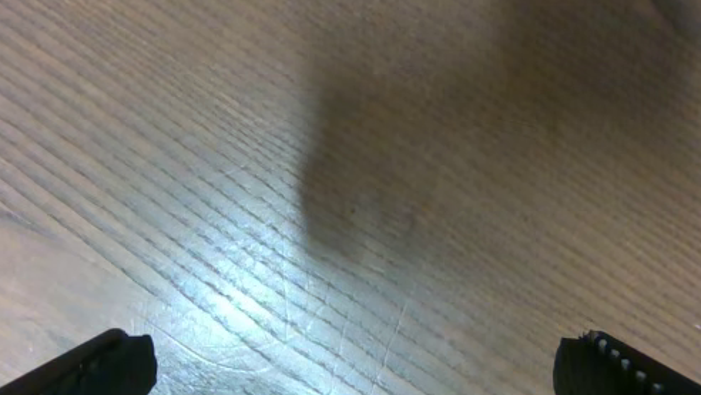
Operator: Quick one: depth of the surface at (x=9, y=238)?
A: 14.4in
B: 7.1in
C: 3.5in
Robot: B
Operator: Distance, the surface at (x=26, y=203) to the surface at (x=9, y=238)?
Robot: 0.6in.
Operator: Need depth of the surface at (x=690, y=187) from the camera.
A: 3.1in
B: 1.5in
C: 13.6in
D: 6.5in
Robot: D
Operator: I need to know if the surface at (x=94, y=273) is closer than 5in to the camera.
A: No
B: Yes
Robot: A
